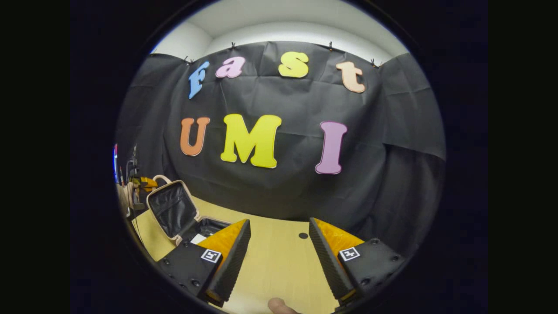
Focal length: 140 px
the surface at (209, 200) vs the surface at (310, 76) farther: the surface at (209, 200)
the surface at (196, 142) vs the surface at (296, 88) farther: the surface at (196, 142)
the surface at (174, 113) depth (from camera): 85.9cm
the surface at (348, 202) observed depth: 75.4cm
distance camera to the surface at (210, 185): 83.8cm
